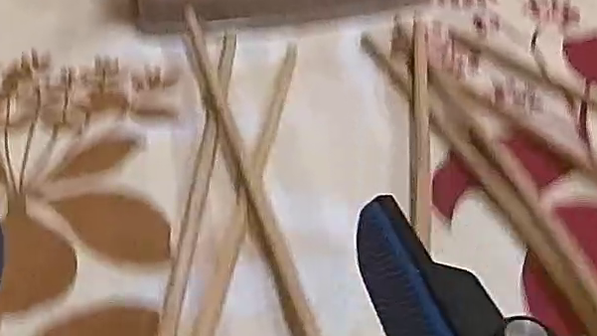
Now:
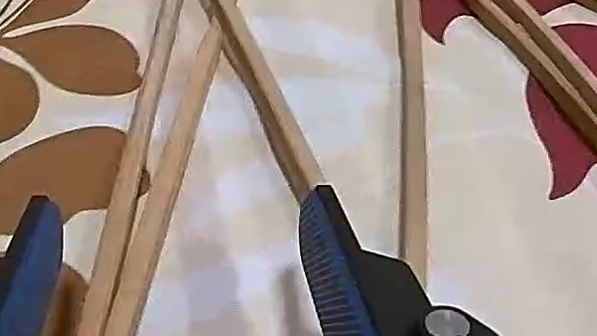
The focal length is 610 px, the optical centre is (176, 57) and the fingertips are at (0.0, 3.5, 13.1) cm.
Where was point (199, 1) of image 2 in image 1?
[227, 172]
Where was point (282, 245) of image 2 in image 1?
out of view
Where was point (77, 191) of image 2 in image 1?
out of view
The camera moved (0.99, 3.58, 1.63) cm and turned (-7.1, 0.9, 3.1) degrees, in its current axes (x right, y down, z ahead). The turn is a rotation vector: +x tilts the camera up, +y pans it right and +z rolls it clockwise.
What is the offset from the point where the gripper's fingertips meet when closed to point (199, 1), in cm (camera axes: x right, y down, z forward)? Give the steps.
In image 1: (227, 172)
Lens distortion: small
Corrected for the turn = (227, 172) rotated by (7.1, -0.9, -3.1) degrees = (221, 92)
Shift in y = 92 - 1 = 91 px
Pixels from centre = 92 - 57 = 35 px
Depth = (focal length * move down - pixels from centre * move ahead) / shift = (610 * 3.58 - 35 * 1.63) / 91 = (2183.8 - 57.05) / 91 = 2126.75 / 91 = 23.4 cm
Right of the camera = (x - centre x) * depth / focal length = (199 - 176) * 23.4 / 610 = 0.9 cm
Down from the camera = (y - centre y) * depth / focal length = (1 - 57) * 23.4 / 610 = -2.1 cm
From the fingertips = (right, down, depth) - fingertips = (0.9, -2.1, 23.4) - (0.0, 3.5, 13.1) = (0.9, -5.6, 10.3) cm
Would closing now pinch that exact spot? no
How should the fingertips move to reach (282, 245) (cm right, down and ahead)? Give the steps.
In image 1: out of view, so can't triangulate
Depth: about 14.8 cm
Right of the camera: about 2.7 cm
Down from the camera: about 4.8 cm
From the fingertips = (right, down, depth) - fingertips = (2.7, 4.8, 14.8) - (0.0, 3.5, 13.1) = (2.7, 1.3, 1.7) cm
Would closing now pinch that exact spot? maybe
